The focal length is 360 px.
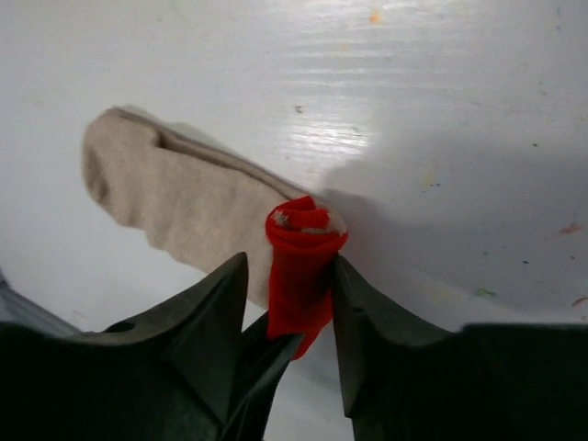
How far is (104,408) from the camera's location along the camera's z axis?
0.051 meters

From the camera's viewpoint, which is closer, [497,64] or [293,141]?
[497,64]

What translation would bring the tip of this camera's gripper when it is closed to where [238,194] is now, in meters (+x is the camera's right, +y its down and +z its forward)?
(-0.026, -0.031, 0.030)

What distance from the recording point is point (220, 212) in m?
0.190

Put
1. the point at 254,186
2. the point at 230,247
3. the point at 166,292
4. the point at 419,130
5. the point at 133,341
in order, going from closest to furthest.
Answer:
the point at 133,341 → the point at 419,130 → the point at 254,186 → the point at 230,247 → the point at 166,292

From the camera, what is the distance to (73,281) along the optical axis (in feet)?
1.218

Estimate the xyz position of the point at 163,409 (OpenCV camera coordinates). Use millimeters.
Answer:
(-26, 35, 66)

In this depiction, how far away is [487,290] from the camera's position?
13.9cm

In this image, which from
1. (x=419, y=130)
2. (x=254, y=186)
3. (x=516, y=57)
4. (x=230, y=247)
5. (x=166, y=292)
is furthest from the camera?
(x=166, y=292)

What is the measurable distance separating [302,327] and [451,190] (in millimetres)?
82

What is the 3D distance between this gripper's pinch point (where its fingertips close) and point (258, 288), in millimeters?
58

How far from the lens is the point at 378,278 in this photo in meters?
0.164

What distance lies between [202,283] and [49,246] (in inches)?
13.33

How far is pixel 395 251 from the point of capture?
152mm

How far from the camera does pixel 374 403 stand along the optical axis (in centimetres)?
6.4

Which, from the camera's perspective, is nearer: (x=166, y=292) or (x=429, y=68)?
(x=429, y=68)

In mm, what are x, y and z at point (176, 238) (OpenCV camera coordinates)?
(-75, 12, 217)

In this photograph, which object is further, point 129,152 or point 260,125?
point 129,152

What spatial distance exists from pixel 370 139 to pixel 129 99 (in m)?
0.138

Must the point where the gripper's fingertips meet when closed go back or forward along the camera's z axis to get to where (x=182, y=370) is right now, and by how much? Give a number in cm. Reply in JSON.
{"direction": "back", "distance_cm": 7.6}

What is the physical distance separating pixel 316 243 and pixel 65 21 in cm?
18.5

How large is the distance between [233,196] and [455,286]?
10.9cm

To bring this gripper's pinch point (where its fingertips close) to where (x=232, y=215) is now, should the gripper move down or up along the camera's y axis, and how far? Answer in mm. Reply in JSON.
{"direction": "up", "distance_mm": 20}

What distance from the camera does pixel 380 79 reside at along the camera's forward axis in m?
0.123

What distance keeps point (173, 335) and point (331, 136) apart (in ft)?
0.324

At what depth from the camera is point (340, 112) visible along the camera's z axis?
137mm

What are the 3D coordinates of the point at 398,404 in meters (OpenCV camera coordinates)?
(0.015, 0.030, 0.057)
